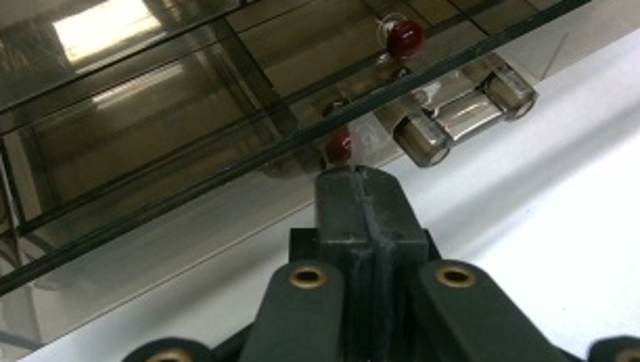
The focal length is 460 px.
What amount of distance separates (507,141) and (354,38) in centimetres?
7.3

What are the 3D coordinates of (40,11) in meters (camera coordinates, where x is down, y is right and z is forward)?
(-0.030, -0.049, 0.078)

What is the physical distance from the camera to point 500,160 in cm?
16.0

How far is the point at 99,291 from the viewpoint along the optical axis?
3.30 inches

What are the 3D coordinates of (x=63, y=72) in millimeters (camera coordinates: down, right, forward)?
(-22, -51, 89)

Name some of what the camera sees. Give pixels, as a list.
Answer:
- clear cylindrical handle [456, 116]
- small red knob [339, 145]

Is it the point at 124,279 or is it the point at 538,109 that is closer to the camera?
the point at 124,279

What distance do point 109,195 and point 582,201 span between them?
0.523ft

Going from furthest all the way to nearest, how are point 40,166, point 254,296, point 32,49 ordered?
point 40,166
point 254,296
point 32,49

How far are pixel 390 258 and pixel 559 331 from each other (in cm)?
8.6

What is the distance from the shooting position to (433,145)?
3.73 inches

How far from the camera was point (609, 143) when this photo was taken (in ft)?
0.533

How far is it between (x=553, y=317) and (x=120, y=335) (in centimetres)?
12.8

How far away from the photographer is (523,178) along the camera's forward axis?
0.156 m

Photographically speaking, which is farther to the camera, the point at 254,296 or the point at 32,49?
the point at 254,296

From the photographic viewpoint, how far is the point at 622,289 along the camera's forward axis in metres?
0.136

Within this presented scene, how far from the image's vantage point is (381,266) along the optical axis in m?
0.075

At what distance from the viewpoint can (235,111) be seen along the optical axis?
0.561ft
